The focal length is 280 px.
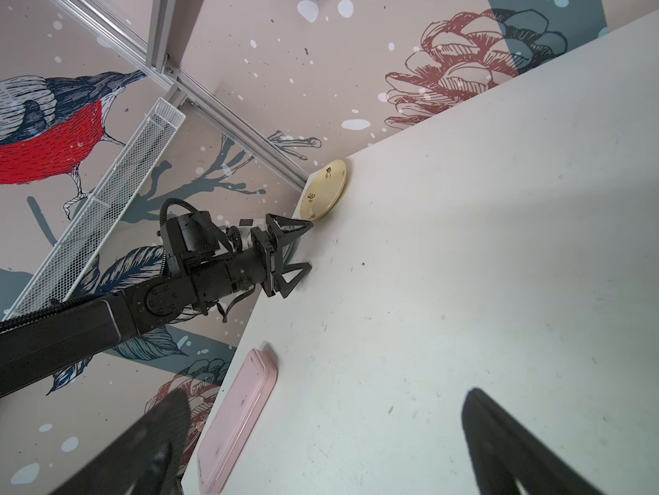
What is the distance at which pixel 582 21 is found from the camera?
31.1cm

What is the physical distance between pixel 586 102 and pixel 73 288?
0.747m

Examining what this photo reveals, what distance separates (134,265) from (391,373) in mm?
560

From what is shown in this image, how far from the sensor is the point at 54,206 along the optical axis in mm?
510

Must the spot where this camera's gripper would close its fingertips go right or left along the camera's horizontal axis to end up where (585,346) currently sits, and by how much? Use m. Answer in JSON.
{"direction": "right", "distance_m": 0.189}

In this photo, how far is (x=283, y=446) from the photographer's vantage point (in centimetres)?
38.4

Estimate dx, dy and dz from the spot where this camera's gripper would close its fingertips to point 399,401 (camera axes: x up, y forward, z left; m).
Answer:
(-0.101, 0.197, -0.075)

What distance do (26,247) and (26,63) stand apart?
312 mm

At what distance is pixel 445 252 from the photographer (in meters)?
0.329

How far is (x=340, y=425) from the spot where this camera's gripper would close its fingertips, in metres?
0.280

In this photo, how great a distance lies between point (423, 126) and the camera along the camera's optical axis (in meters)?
0.470

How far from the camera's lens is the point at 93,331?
1.005ft

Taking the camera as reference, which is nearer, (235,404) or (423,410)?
(423,410)

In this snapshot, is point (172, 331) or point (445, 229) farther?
point (172, 331)

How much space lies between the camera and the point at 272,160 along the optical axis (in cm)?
75.5

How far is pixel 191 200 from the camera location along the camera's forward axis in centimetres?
65.1

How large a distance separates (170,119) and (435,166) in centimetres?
50.9

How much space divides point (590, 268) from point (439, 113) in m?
0.321

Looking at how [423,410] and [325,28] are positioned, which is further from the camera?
[325,28]

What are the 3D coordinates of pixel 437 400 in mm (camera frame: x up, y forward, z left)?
(-135, 264, -102)

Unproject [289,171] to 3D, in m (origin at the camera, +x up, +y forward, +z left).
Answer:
(0.201, 0.781, 0.114)

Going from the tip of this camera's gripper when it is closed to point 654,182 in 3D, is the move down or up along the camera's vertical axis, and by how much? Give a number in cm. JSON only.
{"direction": "up", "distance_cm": 9.7}

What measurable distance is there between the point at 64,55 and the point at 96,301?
0.517 metres

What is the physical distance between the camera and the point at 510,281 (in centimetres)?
26.3

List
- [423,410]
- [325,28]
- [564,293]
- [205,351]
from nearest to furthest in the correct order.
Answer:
[564,293] → [423,410] → [325,28] → [205,351]

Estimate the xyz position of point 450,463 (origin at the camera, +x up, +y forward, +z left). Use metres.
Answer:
(-0.169, 0.235, -0.101)

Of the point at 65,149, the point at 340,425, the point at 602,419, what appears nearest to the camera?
the point at 602,419
